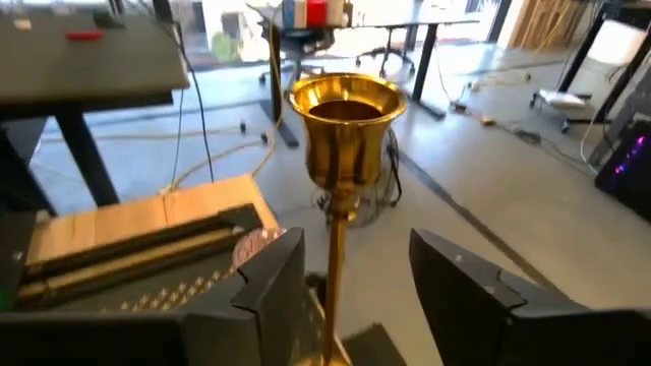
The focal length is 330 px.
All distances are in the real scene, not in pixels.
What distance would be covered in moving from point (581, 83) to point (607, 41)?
19.30 inches

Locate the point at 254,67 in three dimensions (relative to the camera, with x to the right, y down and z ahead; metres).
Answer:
(-0.856, -1.280, 3.593)

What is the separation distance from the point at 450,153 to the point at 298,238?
2493 mm

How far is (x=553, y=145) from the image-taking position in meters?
2.570

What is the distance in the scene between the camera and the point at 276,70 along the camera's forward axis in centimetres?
233.1

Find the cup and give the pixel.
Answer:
[346, 112]

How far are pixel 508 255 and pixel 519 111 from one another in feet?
6.331

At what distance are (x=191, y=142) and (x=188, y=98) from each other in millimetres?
792

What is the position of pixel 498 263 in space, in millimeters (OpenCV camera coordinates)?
(816, 389, 1620)

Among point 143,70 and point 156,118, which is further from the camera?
point 156,118

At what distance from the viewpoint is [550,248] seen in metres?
1.715

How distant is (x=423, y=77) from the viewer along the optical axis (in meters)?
2.985

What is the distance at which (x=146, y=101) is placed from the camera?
2.207 ft

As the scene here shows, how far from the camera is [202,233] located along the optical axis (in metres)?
0.527

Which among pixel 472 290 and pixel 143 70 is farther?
pixel 143 70

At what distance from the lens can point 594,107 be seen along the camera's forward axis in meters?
2.892

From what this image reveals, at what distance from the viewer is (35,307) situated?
1.344 feet

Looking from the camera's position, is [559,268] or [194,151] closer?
[559,268]
